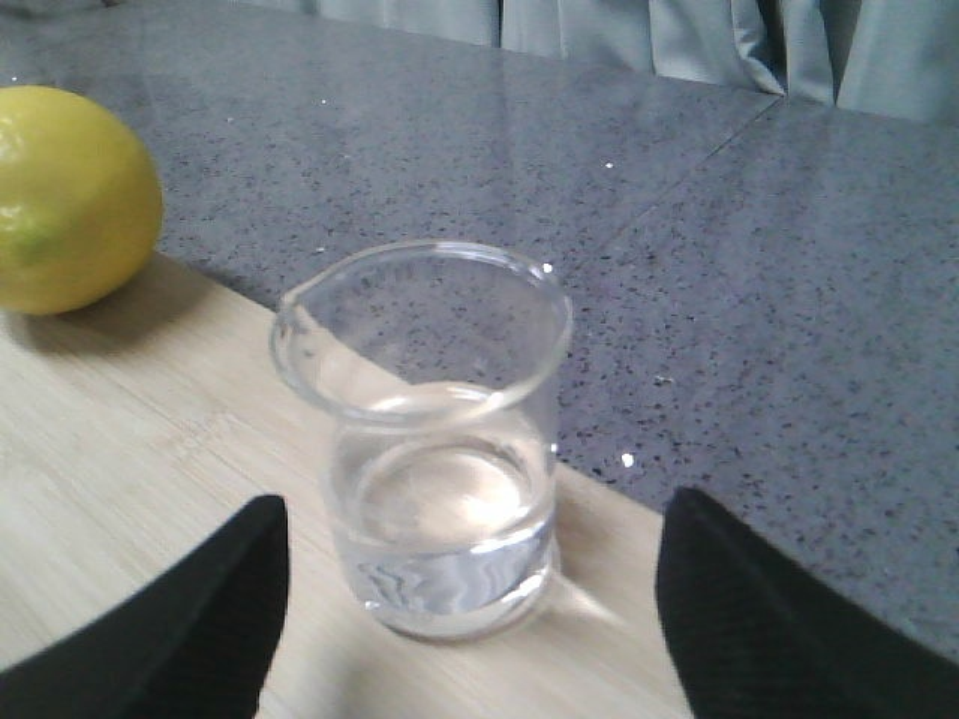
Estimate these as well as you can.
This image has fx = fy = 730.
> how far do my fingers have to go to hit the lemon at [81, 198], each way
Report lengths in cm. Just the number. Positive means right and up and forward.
[-10.6, 3.8, 10.0]
